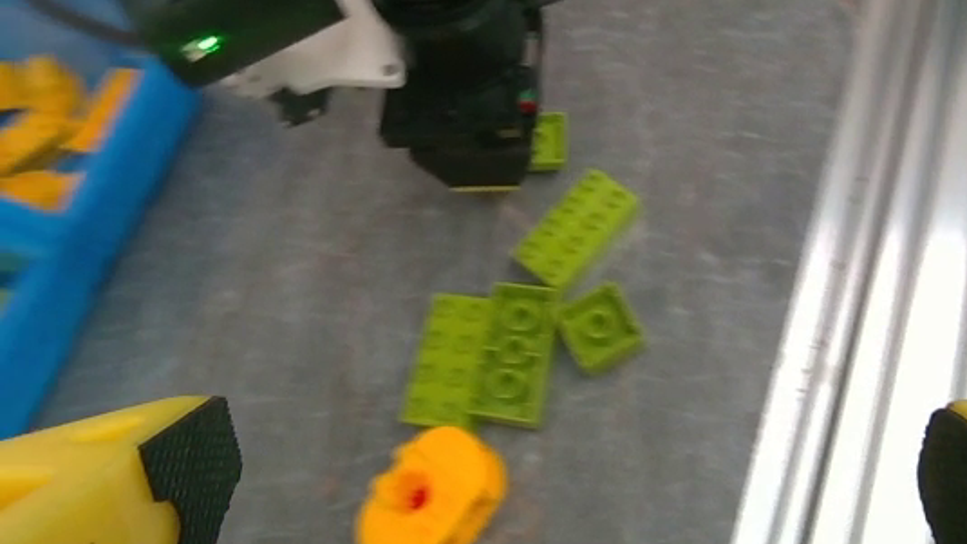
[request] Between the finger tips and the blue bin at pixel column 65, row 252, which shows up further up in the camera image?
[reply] The blue bin at pixel column 65, row 252 is further up in the camera image.
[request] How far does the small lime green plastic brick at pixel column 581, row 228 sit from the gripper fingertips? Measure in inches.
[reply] That's about 10.6 in.
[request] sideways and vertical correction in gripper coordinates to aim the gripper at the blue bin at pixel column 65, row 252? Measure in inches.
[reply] Move 10.9 in left and 5.3 in down.
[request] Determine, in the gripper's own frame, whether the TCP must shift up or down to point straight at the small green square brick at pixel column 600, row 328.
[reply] The gripper should go down.
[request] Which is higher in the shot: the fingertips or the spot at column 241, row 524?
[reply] The fingertips are higher in the shot.
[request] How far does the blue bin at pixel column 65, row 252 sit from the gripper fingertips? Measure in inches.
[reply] That's about 15.6 in.
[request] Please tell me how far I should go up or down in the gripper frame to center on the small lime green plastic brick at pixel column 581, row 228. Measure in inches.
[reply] It's 4.5 in down in the gripper's frame.
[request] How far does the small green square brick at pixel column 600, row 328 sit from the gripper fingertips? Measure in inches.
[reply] That's about 9.8 in.
